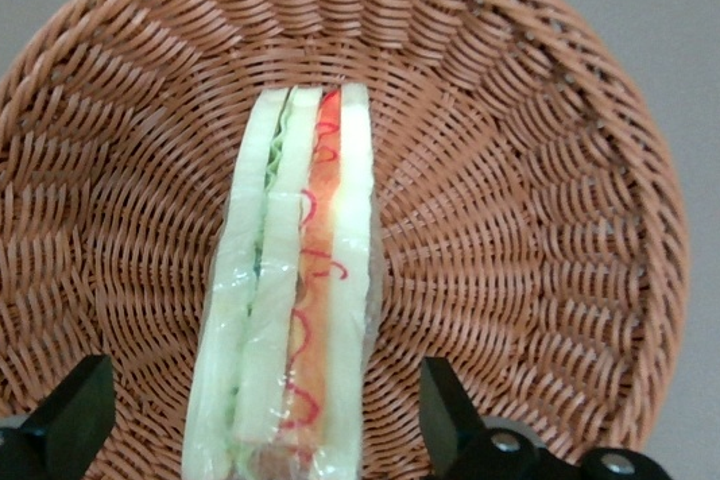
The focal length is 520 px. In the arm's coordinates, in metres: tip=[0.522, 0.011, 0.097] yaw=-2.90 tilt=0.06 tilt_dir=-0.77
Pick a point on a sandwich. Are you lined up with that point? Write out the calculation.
Sandwich: at (294, 310)
Spot straight below the gripper: (270, 364)
Error right in the picture ≈ 0.008 m
Error up in the picture ≈ 0.020 m
Picture right, in the arm's axes = (cos(yaw), sin(yaw)) = (cos(-2.90), sin(-2.90)) = (-0.971, -0.239)
Picture up, in the arm's axes = (-sin(yaw), cos(yaw)) = (0.239, -0.971)
Move = error right · picture right + error up · picture up = 0.008 · (-0.971, -0.239) + 0.020 · (0.239, -0.971) = (-0.003, -0.021) m
Goal = tip + move = (0.522, 0.011) + (-0.003, -0.021) = (0.519, -0.010) m
Length of the move = √((-0.003)² + (-0.021)²) = 0.021 m
Lined up (within 0.02 m)? 0.021 ≥ 0.02, so no
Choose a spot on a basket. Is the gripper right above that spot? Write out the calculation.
Basket: at (522, 135)
Spot straight below the gripper: (270, 364)
Error right in the picture ≈ 0.105 m
Error up in the picture ≈ 0.071 m
Picture right, in the arm's axes = (cos(yaw), sin(yaw)) = (cos(-2.90), sin(-2.90)) = (-0.971, -0.239)
Picture up, in the arm's axes = (-sin(yaw), cos(yaw)) = (0.239, -0.971)
Move = error right · picture right + error up · picture up = 0.105 · (-0.971, -0.239) + 0.071 · (0.239, -0.971) = (-0.085, -0.094) m
Goal = tip + move = (0.522, 0.011) + (-0.085, -0.094) = (0.437, -0.083) m
Length of the move = √((-0.085)² + (-0.094)²) = 0.127 m
Lined up (within 0.02 m)? 0.127 ≥ 0.02, so no
